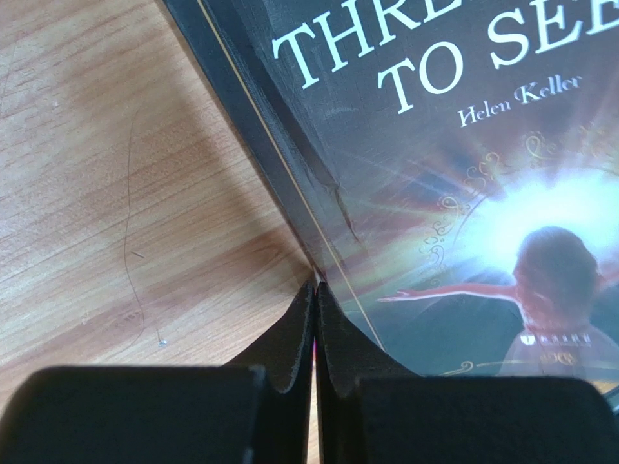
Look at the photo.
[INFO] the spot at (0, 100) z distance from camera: 3.6 in.
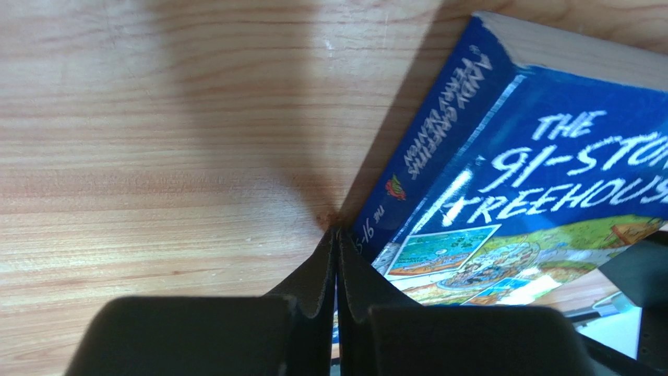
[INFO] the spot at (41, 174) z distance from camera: 3.5 in.
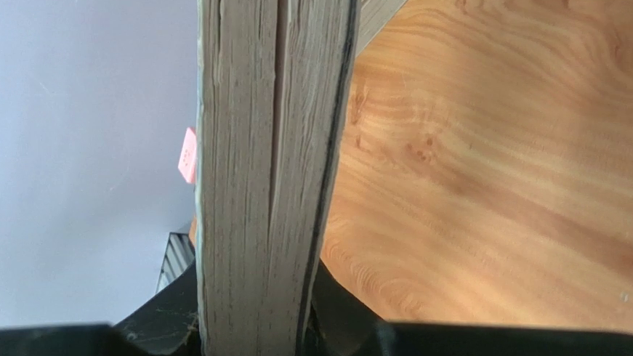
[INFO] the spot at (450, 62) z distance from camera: 12.7 in.
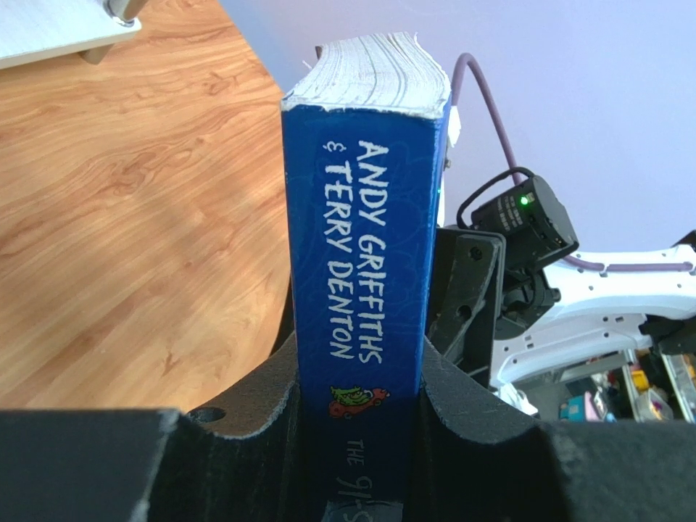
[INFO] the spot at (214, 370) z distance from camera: 18.5 in.
